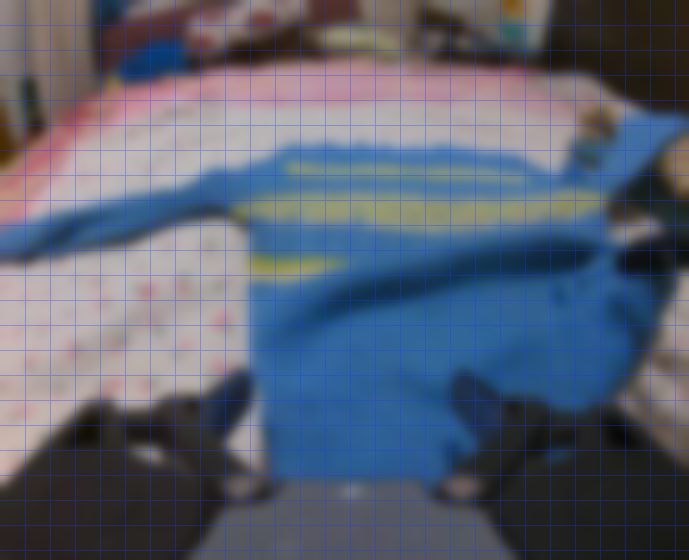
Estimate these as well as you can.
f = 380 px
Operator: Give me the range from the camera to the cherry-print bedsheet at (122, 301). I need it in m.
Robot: 0.242
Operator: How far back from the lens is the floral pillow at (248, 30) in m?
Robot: 1.401
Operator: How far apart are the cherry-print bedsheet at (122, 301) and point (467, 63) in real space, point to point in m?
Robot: 1.957
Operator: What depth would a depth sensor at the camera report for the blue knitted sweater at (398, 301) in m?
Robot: 0.244
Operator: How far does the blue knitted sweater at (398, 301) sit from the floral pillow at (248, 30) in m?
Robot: 1.707
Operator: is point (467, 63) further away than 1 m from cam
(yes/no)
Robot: Yes
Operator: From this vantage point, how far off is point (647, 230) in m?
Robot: 0.366
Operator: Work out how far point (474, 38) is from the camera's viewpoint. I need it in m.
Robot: 1.513
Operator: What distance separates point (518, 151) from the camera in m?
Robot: 0.533
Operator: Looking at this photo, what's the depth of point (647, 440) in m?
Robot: 0.062
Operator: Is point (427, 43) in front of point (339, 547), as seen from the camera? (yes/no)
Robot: No
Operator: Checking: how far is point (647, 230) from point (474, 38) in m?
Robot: 1.641
